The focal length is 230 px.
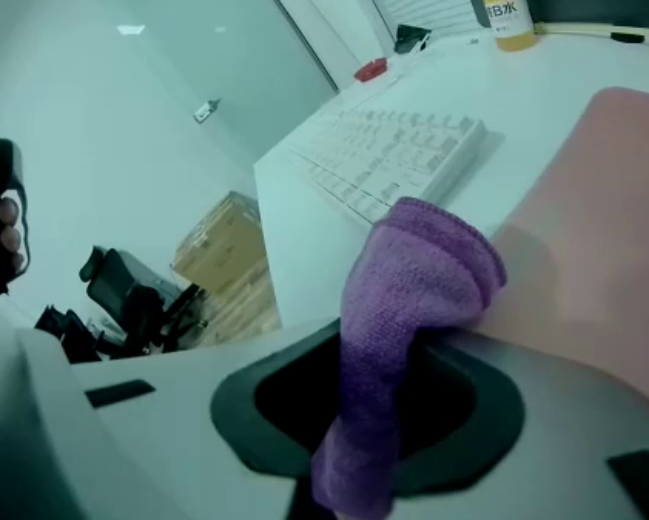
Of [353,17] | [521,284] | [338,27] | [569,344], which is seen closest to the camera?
[569,344]

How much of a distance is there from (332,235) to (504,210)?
0.154 m

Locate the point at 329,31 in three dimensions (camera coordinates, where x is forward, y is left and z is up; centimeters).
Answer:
(110.1, 4.9, 147.8)

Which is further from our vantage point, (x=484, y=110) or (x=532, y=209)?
(x=484, y=110)

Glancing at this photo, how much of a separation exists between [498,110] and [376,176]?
155mm

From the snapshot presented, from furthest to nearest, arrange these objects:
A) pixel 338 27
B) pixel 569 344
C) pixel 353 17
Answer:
pixel 338 27 > pixel 353 17 > pixel 569 344

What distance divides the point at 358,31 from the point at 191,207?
5.889ft

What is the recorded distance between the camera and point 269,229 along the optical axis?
32.6 cm

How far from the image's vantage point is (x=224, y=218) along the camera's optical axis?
1.625m

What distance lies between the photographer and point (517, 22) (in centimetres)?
14.5

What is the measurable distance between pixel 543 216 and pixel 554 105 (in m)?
0.140

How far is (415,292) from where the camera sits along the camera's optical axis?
84 millimetres

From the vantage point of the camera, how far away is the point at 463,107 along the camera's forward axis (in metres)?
0.202

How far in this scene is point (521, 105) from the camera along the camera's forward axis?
0.478 feet

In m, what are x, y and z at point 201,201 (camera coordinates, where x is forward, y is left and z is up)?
(1.835, 1.025, 0.439)

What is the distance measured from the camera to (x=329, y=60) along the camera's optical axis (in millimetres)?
1225

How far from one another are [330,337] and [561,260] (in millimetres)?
127

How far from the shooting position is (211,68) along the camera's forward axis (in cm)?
118.2

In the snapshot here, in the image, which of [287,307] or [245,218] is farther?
[245,218]

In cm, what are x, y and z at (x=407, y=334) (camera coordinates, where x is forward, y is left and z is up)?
(8.4, -3.0, -2.9)

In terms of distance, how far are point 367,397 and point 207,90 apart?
6.069 feet

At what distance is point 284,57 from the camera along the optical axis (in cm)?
119.5

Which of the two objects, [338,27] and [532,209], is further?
[338,27]
